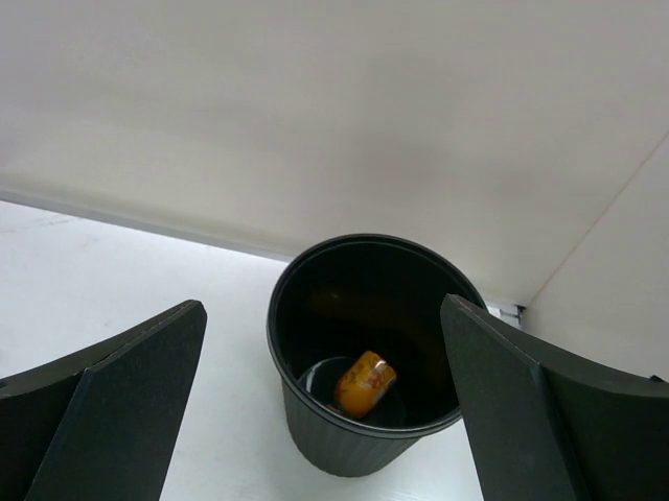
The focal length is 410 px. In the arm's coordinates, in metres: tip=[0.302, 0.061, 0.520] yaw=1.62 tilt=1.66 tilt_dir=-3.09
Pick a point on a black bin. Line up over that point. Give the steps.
Black bin: pixel (361, 292)
Going straight down, the gripper lands: below the image
Offset right in the image ≈ 0.075 m
Offset up in the image ≈ 0.263 m
Image right, in the arm's axes = (cos(yaw), sin(yaw)) = (cos(1.62), sin(1.62)) = (-0.049, 0.999)
Image up, in the arm's axes = (-sin(yaw), cos(yaw)) = (-0.999, -0.049)
Move = offset right × image right + offset up × image up = 0.075 × (-0.049, 0.999) + 0.263 × (-0.999, -0.049) = (-0.266, 0.062) m
Goal = tip + move = (0.302, 0.061) + (-0.266, 0.062) = (0.036, 0.123) m
Distance to move = √((-0.266)² + 0.062²) = 0.273 m
Lined up before the move (within 0.02 m)? 0.273 ≥ 0.02, so no
